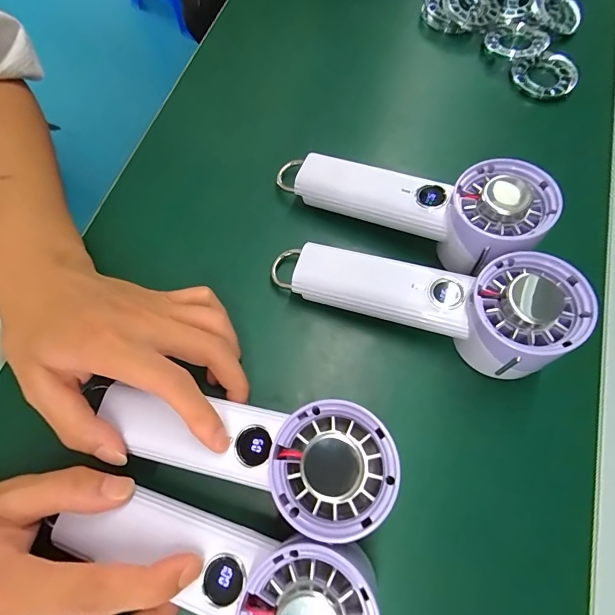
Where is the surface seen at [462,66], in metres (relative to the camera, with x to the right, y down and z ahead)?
(0.162, -0.253, 0.391)

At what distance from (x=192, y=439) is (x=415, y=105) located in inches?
18.53

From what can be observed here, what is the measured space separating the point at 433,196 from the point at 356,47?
353 mm

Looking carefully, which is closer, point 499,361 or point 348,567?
point 348,567

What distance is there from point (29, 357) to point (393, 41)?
19.06 inches

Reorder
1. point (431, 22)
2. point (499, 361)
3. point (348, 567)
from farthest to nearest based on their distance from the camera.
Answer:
point (431, 22), point (499, 361), point (348, 567)

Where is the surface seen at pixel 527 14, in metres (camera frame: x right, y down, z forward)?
(0.225, -0.300, 0.383)

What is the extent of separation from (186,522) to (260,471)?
4.7cm

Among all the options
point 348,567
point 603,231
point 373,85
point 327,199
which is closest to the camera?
point 348,567

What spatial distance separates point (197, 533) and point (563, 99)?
0.454m

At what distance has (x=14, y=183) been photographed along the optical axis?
0.267m

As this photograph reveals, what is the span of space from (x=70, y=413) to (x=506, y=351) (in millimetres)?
246

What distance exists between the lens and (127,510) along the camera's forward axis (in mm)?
203

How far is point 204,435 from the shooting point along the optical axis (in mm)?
198

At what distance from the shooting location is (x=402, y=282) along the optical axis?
0.245 m

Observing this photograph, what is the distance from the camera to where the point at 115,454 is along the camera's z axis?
8.32 inches

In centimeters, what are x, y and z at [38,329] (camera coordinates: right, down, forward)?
(-15.3, 1.2, 21.3)

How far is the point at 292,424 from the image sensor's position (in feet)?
0.641

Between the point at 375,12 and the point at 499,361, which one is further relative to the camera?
the point at 375,12

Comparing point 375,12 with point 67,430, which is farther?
point 375,12

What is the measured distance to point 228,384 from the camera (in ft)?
0.759

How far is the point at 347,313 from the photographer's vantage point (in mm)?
267

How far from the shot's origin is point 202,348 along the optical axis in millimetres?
223
